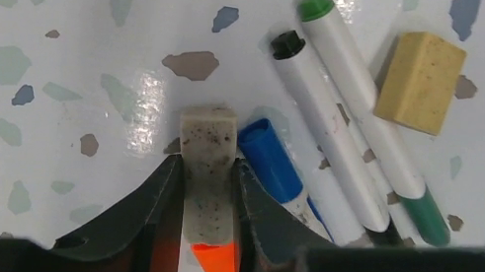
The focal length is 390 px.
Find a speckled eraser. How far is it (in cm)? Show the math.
Position in the image: (426, 65)
Edge pixels: (406, 125), (437, 36)
Span in pixels = √((437 - 406)² + (125 - 36)²) = 94 px
Actual span ≈ 3.2 cm
Distance from the camera = focal length × actual span / span in pixels = 390 × 3.2 / 94 = 13.3 cm
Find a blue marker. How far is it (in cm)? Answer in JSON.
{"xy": [259, 142], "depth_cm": 14.4}
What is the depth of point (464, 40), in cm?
14.6
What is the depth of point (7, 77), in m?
0.15
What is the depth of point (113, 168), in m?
0.16
